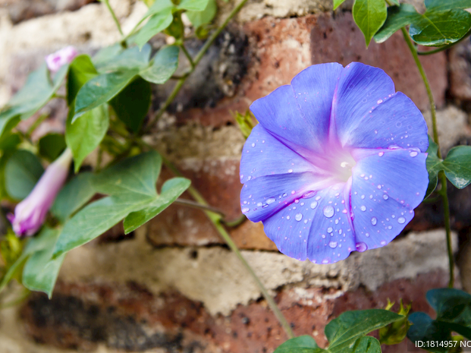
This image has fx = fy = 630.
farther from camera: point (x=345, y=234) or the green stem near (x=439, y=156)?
That would be the green stem near (x=439, y=156).
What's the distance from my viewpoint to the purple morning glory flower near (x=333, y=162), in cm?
I'd estimate 23.2 cm.
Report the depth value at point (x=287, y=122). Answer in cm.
It's 22.8 cm away.
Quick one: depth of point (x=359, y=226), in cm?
I'd say 20.8 cm.
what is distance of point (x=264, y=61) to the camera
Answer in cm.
Somewhere near 28.3 cm.
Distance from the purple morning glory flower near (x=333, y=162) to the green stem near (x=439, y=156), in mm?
roughly 47 mm
